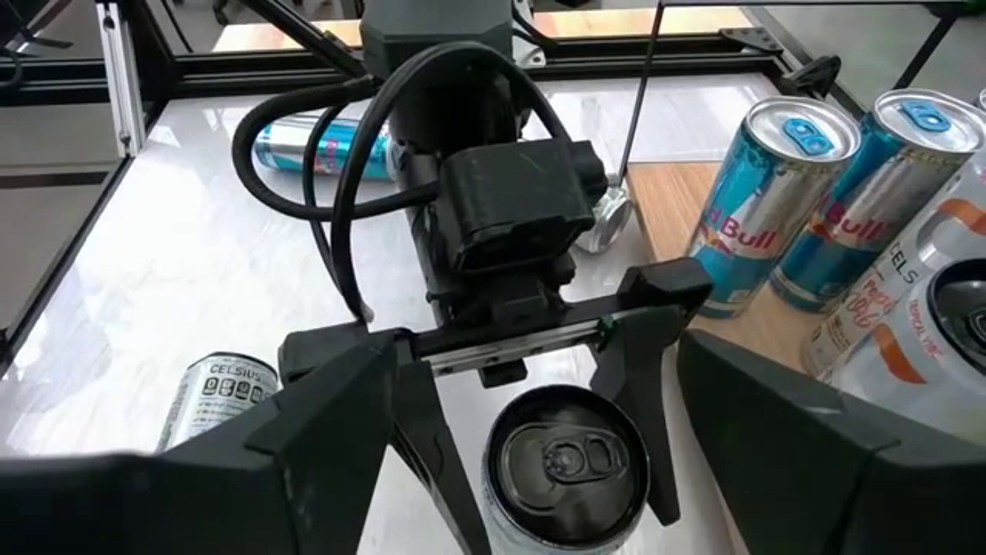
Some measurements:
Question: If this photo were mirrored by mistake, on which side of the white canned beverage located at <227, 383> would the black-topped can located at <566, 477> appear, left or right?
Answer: Left

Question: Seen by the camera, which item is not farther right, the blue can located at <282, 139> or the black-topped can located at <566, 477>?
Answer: The blue can

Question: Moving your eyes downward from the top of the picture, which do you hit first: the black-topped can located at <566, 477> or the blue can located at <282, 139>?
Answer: The blue can

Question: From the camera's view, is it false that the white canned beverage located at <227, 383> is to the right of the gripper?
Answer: Yes

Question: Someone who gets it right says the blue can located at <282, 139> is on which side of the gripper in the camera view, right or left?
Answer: Left

